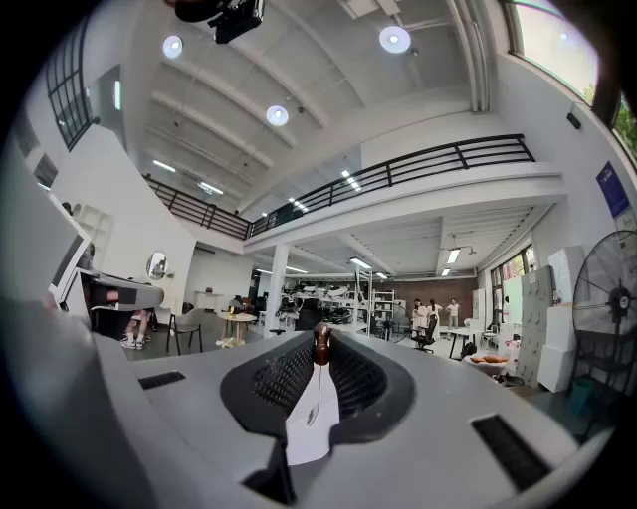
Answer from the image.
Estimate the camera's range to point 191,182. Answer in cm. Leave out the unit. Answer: 682.5
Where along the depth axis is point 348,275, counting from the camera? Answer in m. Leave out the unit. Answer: 2.595
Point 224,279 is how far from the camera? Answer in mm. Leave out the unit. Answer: 6347
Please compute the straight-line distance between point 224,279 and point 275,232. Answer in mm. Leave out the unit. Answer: 4249
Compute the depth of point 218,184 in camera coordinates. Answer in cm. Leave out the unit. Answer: 776.4
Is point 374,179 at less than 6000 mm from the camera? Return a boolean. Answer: true
